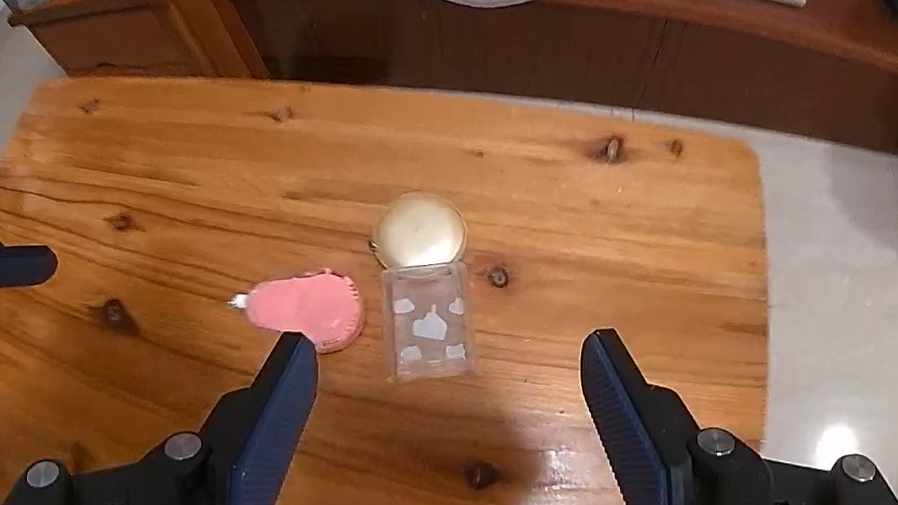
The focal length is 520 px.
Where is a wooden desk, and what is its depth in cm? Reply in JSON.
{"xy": [654, 201], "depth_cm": 30.4}
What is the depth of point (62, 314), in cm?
29.0
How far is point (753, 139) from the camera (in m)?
1.038
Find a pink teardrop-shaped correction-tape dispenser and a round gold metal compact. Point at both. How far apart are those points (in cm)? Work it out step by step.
Pink teardrop-shaped correction-tape dispenser: pixel (309, 310), depth: about 27.1 cm
Round gold metal compact: pixel (420, 232), depth: about 28.5 cm
Offset in the image plane: about 7.3 cm
Depth offset = 28.5 - 27.1 = 1.4 cm
Straight-line distance = sqrt(offset in the image plane^2 + depth offset^2) = sqrt(7.3^2 + 1.4^2) = 7.4 cm
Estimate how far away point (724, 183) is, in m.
0.306
